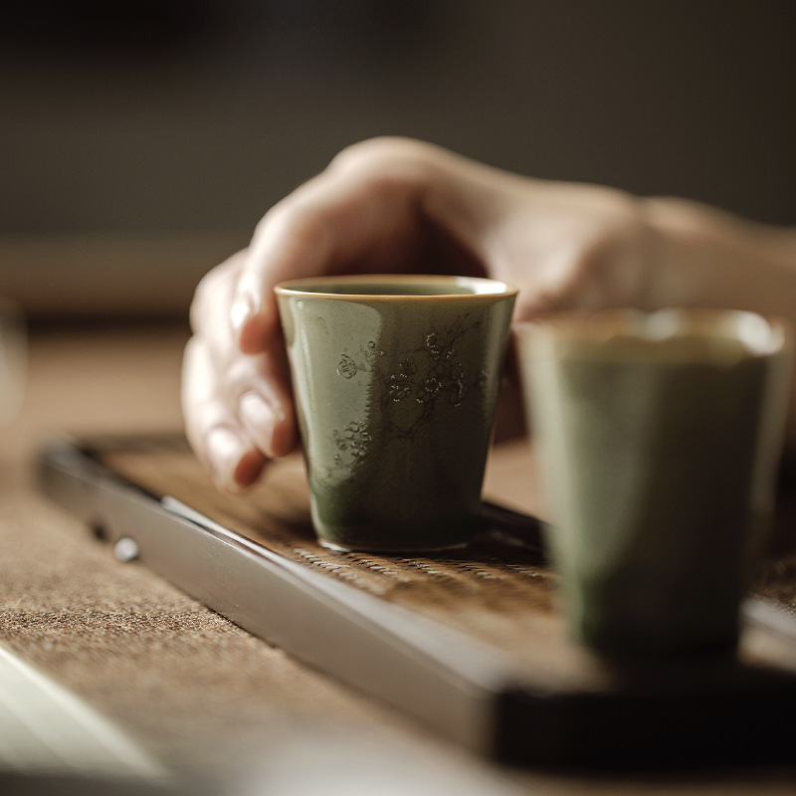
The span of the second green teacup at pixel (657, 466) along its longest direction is 6.3 cm.
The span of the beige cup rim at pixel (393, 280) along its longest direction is 5.9 cm.
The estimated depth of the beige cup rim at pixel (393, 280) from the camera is 39.7 cm.
